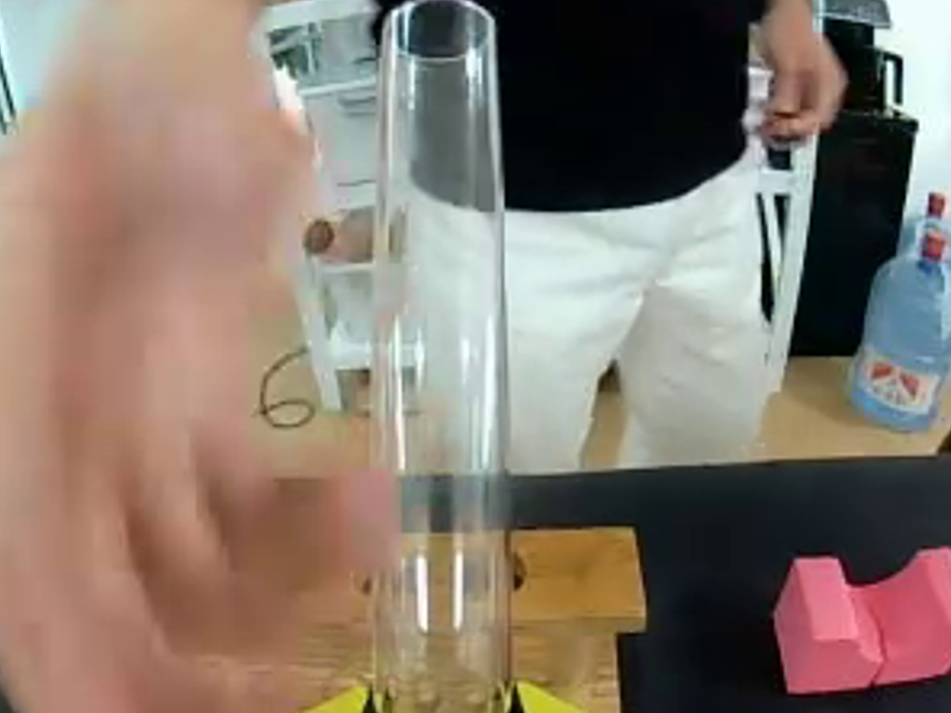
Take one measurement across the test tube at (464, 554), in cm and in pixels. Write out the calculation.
Physical size ≈ 1.7 cm
Edges: (396, 554), (509, 554)
Apparent size = 509 - 396 = 113 px
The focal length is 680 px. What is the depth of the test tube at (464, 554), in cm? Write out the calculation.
Depth = focal length * physical size / apparent size = 680 * 1.7 / 113 = 10.2 cm
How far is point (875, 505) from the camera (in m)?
0.31
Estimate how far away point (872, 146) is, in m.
1.32
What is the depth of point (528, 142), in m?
0.49
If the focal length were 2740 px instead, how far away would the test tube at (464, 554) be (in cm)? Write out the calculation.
Depth = focal length * physical size / apparent size = 2740 * 1.7 / 113 = 41.2 cm
